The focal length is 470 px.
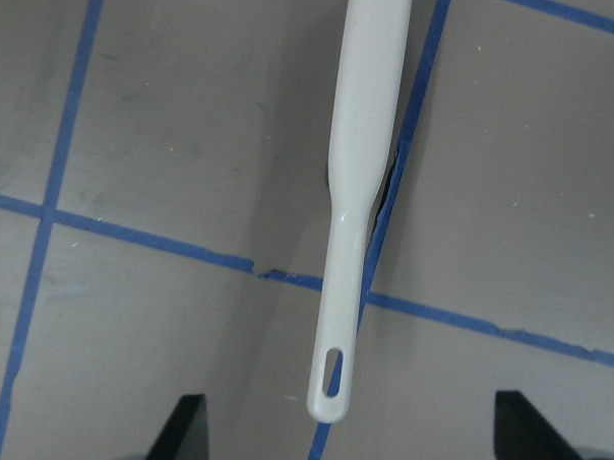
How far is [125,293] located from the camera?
0.349 metres

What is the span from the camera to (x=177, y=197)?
34.3 centimetres

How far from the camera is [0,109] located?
13.18 inches

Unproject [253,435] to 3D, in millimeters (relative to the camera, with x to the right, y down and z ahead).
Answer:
(-41, 158, 362)

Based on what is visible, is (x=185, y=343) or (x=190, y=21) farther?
(x=185, y=343)

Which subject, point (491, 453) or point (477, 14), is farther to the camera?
point (491, 453)

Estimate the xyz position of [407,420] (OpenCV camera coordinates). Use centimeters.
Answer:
(7.7, 14.8, 36.3)

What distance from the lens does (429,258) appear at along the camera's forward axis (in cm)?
35.0

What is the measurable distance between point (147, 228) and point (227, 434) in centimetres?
16.8

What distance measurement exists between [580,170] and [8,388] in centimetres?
45.7

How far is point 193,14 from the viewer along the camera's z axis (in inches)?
13.02

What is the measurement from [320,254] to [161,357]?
0.469 ft

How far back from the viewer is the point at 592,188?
0.347 meters

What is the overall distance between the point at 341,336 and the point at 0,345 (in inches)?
10.27

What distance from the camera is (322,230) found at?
0.347m

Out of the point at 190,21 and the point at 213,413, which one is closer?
the point at 190,21

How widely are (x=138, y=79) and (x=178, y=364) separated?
0.686ft

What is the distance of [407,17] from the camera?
0.281m

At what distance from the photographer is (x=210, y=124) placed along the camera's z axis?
33.8cm

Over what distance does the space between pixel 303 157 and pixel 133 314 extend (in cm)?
17.1

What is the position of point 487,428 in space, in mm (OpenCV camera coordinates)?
(141, 155, 365)
